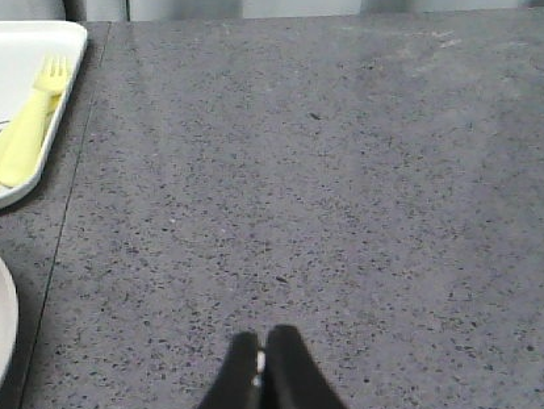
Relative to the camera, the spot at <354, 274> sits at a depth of 0.357m.
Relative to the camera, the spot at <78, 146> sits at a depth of 0.452m.
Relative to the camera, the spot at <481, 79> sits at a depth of 0.540m.
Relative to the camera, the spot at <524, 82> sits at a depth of 0.539m.
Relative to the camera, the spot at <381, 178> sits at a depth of 0.429m.
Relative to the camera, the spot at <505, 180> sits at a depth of 0.429m.
